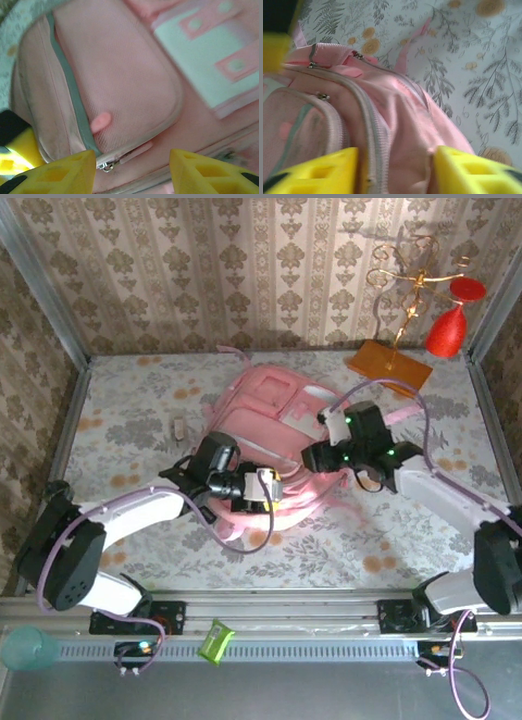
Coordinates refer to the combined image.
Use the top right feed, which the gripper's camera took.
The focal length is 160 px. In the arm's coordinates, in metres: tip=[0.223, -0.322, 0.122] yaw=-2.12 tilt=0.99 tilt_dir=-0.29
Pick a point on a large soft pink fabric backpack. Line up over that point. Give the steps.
Large soft pink fabric backpack: at (384, 121)
Going straight down, the gripper lands at: (397, 154)
Error right in the image ≈ -0.006 m
Error up in the image ≈ 0.020 m
Image right, in the arm's axes = (cos(yaw), sin(yaw)) = (cos(-2.12), sin(-2.12)) = (-0.522, -0.853)
Image up, in the arm's axes = (-sin(yaw), cos(yaw)) = (0.853, -0.522)
Move = error right × image right + error up × image up = -0.006 × (-0.522, -0.853) + 0.020 × (0.853, -0.522) = (0.020, -0.005) m
Target = tip + move = (0.223, -0.322) + (0.020, -0.005) = (0.243, -0.327) m
Length of the move = √(0.020² + (-0.005)²) = 0.021 m
Lined up before moving (within 0.02 m)? 0.021 ≥ 0.02, so no
